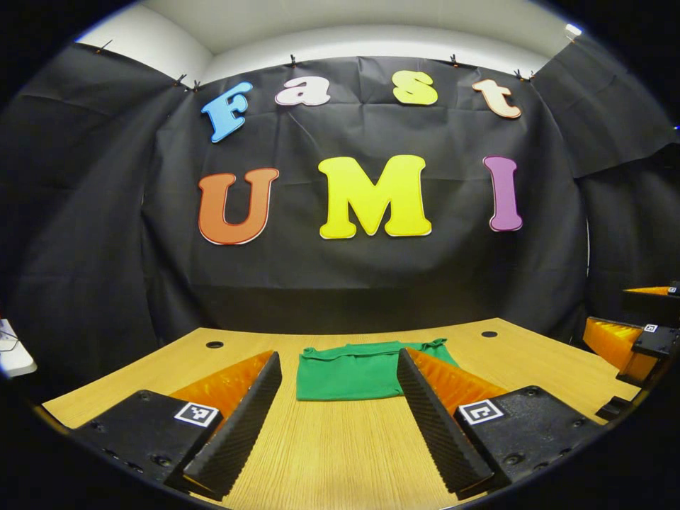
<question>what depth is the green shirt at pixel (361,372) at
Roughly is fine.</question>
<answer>It's roughly 44 cm from the lens.</answer>
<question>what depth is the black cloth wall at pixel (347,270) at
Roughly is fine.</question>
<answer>It's roughly 69 cm from the lens.</answer>
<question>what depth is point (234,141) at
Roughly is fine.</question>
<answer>It's roughly 71 cm from the lens.</answer>
